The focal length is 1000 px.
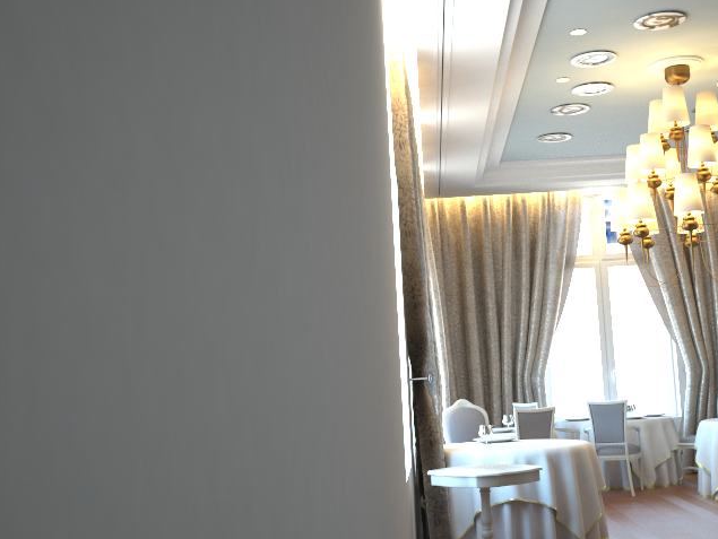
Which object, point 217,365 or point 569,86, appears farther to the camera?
point 569,86

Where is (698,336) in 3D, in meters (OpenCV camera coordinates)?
(4.73, 0.93, 13.86)

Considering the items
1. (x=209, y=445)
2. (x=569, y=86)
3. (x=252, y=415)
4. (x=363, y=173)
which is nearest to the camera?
(x=209, y=445)

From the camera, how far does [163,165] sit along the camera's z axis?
0.83m

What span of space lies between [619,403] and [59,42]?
11.6 m

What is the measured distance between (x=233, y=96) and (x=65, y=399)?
2.10 ft

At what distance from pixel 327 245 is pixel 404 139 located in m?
5.88

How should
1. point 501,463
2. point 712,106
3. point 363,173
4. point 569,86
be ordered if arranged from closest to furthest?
1. point 363,173
2. point 501,463
3. point 712,106
4. point 569,86

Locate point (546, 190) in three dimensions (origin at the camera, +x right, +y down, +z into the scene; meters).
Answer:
(2.67, -1.13, 14.20)

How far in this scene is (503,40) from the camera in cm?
803

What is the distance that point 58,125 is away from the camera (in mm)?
597

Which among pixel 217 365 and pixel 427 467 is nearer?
pixel 217 365

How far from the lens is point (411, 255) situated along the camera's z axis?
319 inches

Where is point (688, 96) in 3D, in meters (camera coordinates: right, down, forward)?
(3.53, -1.85, 10.66)

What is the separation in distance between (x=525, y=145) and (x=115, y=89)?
1214cm

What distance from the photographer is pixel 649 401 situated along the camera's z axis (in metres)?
20.6

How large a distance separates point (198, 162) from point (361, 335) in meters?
2.11

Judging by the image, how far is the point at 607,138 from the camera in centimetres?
1238

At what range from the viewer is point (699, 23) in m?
8.43

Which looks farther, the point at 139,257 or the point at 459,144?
the point at 459,144

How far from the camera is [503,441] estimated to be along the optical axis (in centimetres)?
903

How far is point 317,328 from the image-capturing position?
188cm

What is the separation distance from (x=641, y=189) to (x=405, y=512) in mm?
4396
